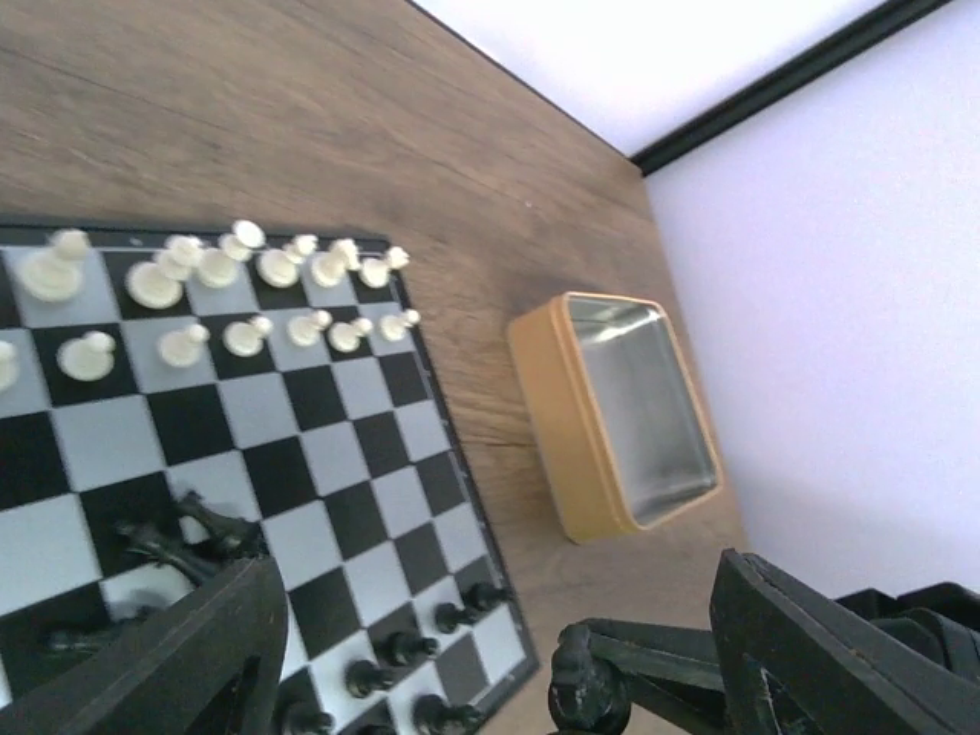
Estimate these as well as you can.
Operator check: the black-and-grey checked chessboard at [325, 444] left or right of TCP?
left
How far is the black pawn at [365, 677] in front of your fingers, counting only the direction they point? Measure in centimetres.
about 11.0 cm
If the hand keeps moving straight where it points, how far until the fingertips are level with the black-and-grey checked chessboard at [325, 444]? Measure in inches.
about 7.2 in
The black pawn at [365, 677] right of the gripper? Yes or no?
no
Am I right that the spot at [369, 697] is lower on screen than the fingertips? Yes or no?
yes
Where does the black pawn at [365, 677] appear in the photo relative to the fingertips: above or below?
below
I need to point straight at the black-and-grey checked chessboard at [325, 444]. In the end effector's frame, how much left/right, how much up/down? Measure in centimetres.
left 8.5 cm, down 8.5 cm
